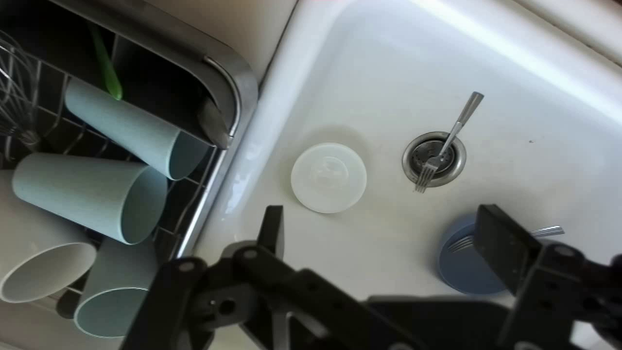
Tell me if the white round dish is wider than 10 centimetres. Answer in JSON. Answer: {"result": true}
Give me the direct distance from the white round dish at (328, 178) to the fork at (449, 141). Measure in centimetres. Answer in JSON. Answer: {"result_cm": 22.7}
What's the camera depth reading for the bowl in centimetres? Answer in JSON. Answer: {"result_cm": 70.1}
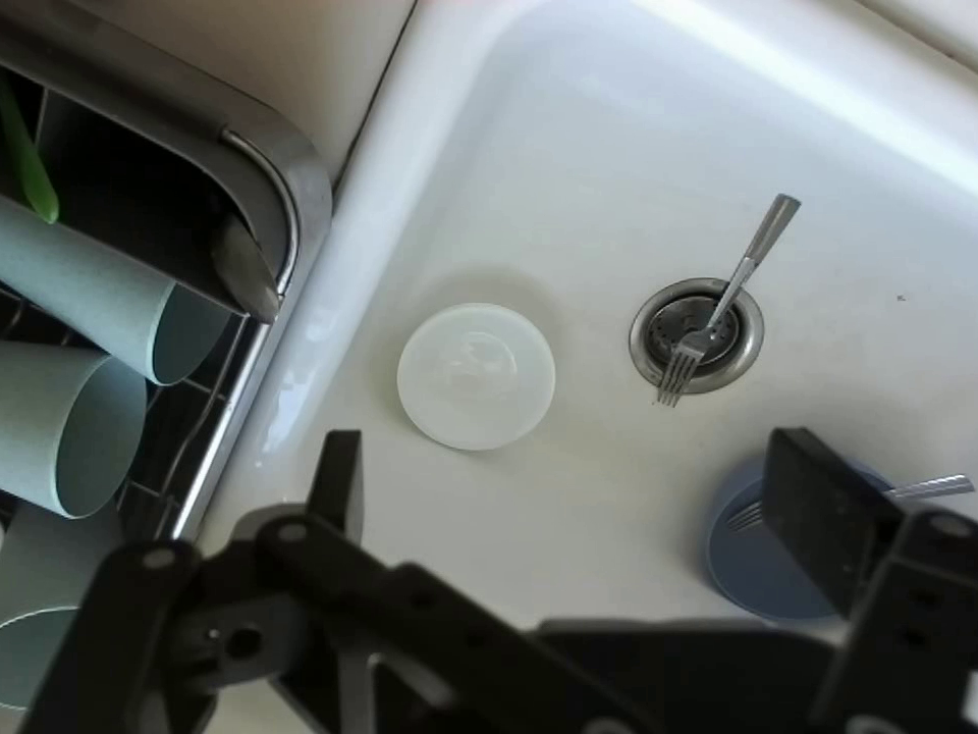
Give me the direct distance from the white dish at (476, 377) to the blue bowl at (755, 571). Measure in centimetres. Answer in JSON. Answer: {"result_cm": 31.7}
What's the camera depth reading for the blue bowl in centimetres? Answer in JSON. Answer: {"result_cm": 68.8}
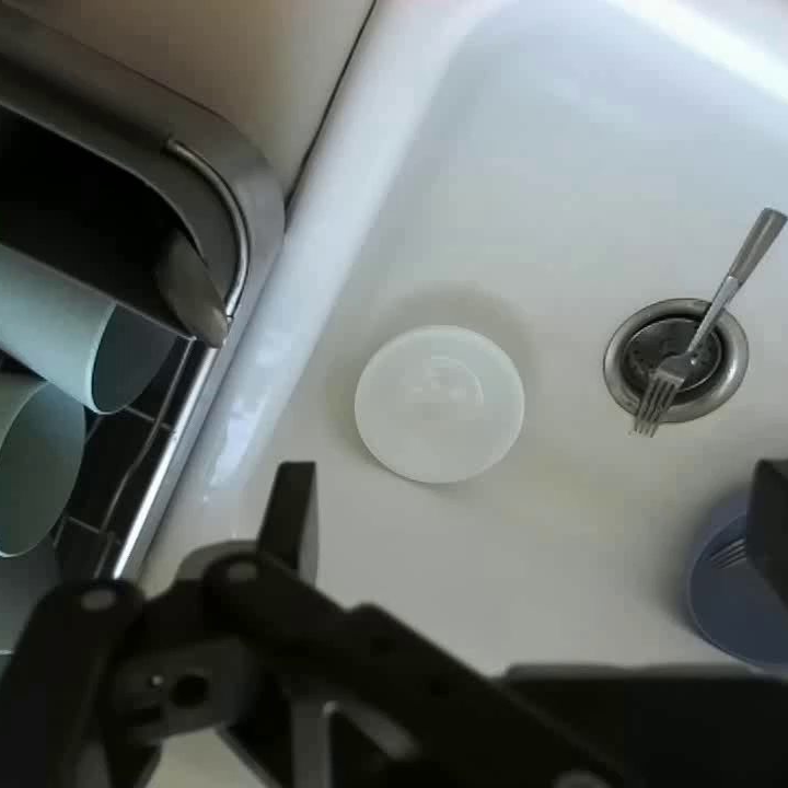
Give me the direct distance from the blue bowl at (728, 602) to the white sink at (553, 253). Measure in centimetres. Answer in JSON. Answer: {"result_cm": 33.7}
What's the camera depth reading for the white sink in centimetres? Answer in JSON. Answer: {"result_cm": 62.7}
